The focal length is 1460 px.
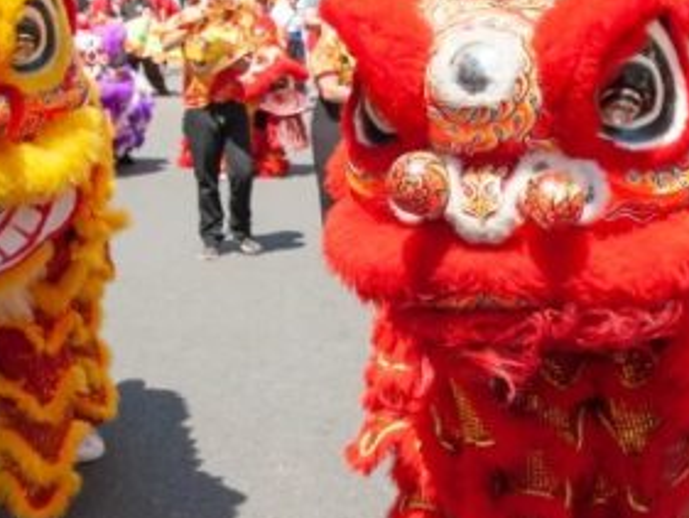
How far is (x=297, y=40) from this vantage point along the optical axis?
20848mm

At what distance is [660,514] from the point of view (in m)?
3.72

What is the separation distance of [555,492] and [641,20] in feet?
3.81

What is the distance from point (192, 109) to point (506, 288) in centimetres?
667

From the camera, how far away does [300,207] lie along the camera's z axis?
1197 cm

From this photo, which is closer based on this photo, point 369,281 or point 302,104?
point 369,281

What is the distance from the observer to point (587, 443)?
3640mm

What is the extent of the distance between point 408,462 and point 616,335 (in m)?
1.42

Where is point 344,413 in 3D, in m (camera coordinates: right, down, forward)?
(0.00, 0.64, 6.16)

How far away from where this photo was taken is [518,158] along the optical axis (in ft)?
10.3

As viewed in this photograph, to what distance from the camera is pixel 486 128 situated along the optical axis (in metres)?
3.06

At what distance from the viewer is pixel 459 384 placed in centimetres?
348

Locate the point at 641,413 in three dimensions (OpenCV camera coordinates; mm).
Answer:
(735, 383, 3582)

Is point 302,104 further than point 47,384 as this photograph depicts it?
Yes

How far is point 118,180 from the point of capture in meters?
13.7

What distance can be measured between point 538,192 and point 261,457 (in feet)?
9.05

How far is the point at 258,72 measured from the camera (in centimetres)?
959

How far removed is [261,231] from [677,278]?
25.3ft

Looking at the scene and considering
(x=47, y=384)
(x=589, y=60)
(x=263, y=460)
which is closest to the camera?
(x=589, y=60)

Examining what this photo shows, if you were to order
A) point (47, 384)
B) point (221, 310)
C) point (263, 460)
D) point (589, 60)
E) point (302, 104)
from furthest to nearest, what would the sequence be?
point (302, 104) > point (221, 310) > point (263, 460) > point (47, 384) > point (589, 60)

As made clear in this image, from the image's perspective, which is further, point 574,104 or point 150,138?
point 150,138

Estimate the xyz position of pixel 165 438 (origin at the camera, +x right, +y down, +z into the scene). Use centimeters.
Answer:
(-70, 70, 587)

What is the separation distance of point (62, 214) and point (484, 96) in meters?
1.96
